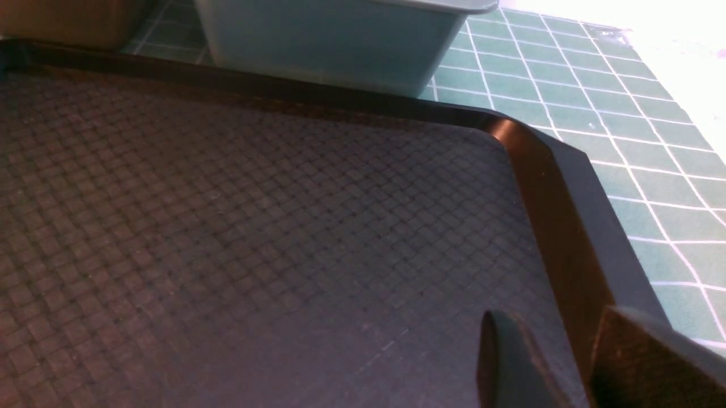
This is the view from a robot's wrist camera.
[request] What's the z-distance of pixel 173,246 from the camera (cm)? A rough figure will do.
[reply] 26 cm, roughly.
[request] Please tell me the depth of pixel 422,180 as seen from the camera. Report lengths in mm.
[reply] Approximately 328 mm.
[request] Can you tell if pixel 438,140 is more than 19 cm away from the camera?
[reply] yes
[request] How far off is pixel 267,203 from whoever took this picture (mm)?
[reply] Approximately 290 mm.
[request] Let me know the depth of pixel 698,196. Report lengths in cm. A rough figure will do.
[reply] It's 38 cm away.
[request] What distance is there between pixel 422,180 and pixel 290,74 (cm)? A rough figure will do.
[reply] The distance is about 14 cm.
